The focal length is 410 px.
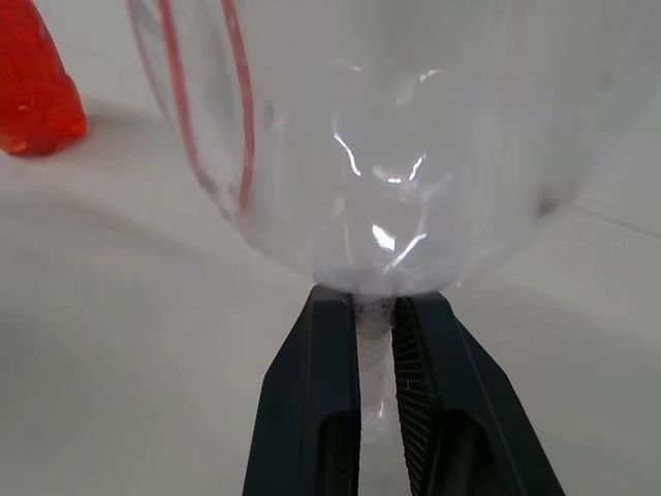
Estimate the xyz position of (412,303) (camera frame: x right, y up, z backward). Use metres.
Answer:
(0.016, -0.010, -0.076)

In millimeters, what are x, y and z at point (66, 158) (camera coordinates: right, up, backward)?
(-157, 55, -245)

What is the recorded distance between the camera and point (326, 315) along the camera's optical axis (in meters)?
0.072

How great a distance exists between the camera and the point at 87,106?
0.903ft

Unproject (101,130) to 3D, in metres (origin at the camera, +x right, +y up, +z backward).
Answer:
(-0.143, 0.075, -0.258)

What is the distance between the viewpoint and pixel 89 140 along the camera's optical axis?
0.255m

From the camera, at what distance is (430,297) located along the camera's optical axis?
0.078m

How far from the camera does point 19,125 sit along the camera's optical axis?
239mm

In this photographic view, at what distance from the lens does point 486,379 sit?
6.4cm

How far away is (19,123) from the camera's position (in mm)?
238

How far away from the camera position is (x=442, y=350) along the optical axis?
2.64 inches

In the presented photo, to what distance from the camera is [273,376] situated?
0.064 m
